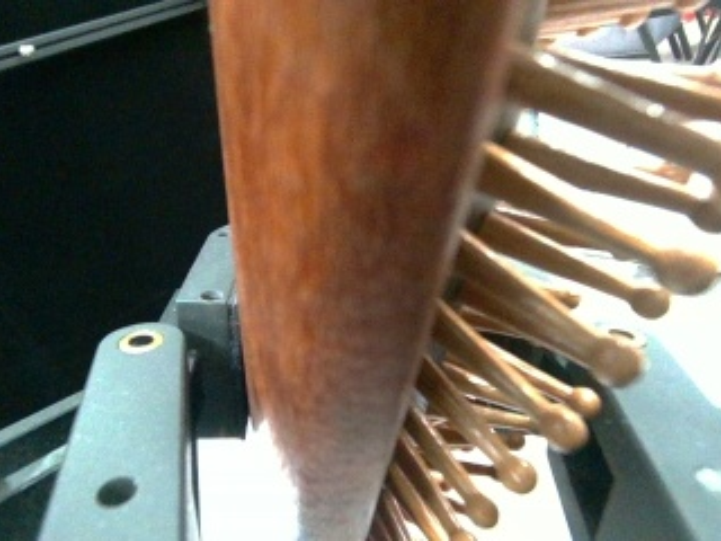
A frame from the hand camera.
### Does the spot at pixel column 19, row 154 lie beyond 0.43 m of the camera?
yep

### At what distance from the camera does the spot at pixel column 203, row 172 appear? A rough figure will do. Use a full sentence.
Seen from the camera, the spot at pixel column 203, row 172 lies at a depth of 1.3 m.

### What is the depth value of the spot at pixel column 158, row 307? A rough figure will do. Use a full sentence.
From the look of it, the spot at pixel column 158, row 307 is 1.3 m from the camera.

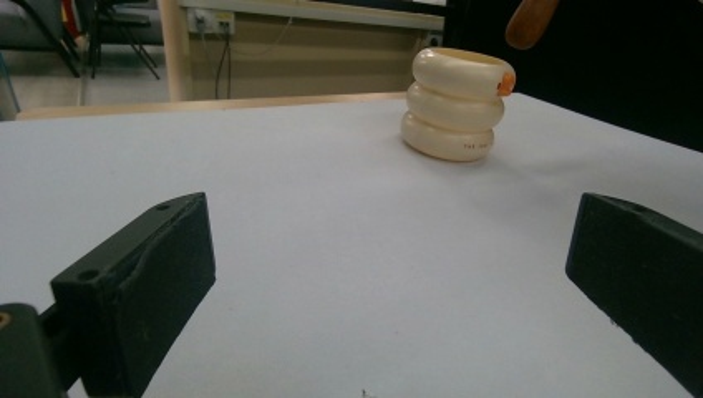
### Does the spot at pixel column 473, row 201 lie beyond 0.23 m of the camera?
yep

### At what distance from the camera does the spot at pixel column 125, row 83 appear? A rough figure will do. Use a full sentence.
Seen from the camera, the spot at pixel column 125, row 83 lies at a depth of 2.7 m.

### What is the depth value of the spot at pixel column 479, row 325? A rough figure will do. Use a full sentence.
From the look of it, the spot at pixel column 479, row 325 is 0.2 m from the camera.

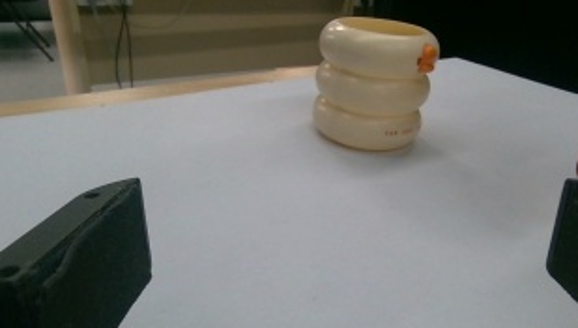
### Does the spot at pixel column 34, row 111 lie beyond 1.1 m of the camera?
nope

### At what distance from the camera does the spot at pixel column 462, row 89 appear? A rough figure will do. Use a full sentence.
Seen from the camera, the spot at pixel column 462, row 89 lies at a depth of 0.6 m.

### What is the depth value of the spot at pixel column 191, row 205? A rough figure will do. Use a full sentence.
From the look of it, the spot at pixel column 191, row 205 is 0.3 m from the camera.

